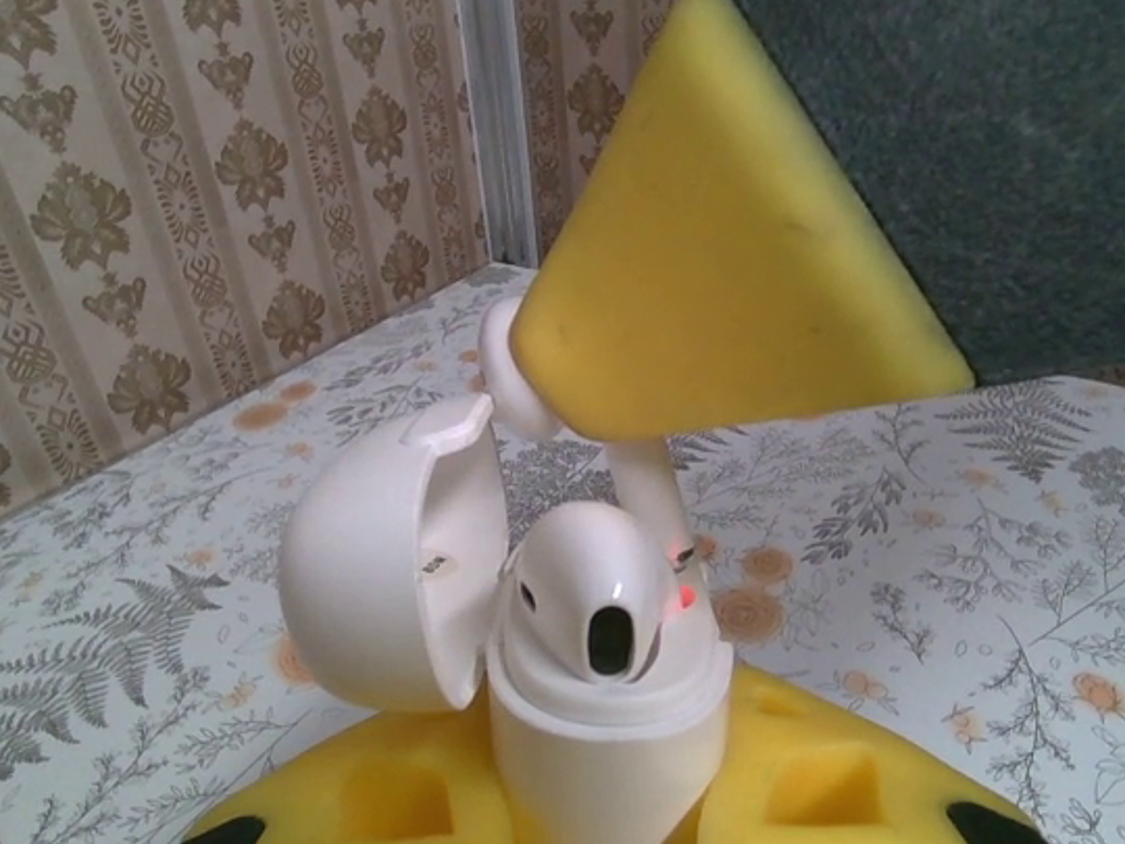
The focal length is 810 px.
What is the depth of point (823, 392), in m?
0.06
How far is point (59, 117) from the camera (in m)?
0.53
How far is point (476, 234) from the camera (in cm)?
90.3
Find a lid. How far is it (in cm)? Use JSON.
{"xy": [394, 549], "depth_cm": 5.8}
